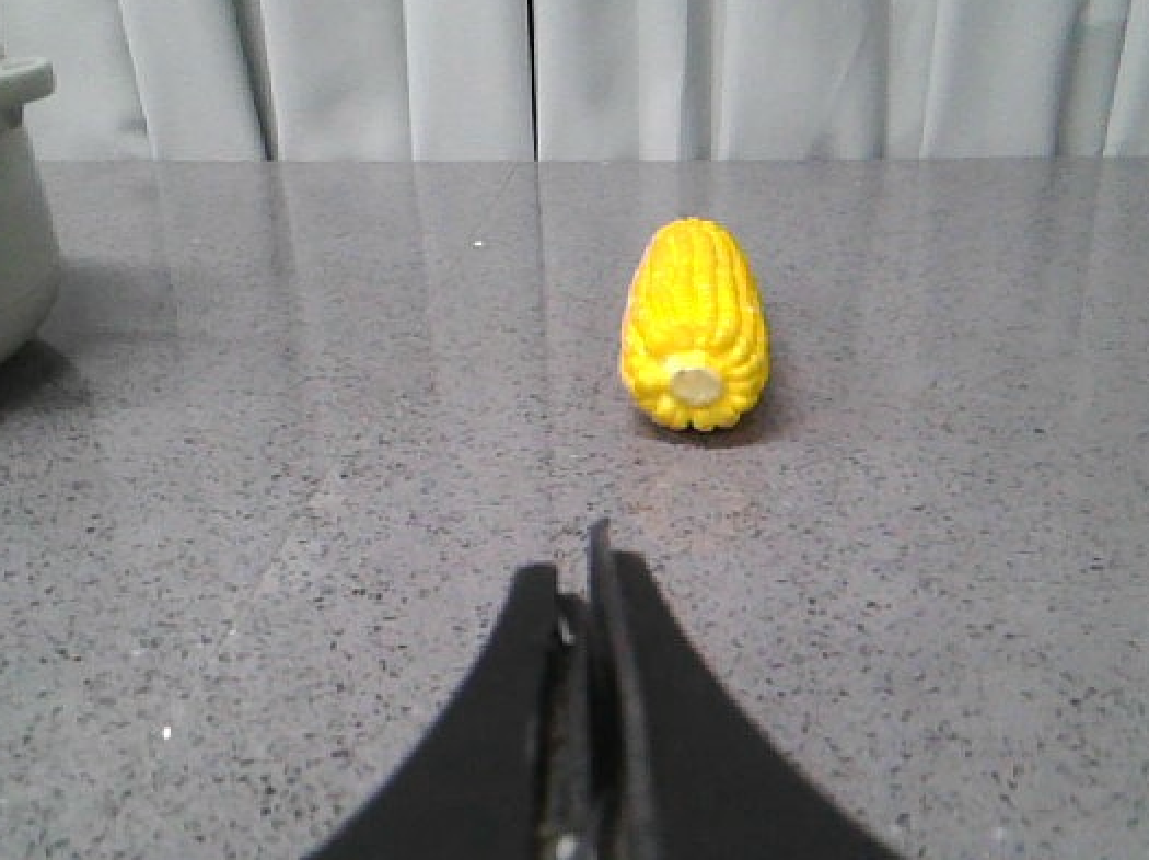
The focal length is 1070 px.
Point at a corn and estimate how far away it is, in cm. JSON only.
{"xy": [692, 366], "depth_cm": 35.1}
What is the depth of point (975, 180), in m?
0.688
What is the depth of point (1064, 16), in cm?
69.4
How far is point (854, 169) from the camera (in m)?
0.723
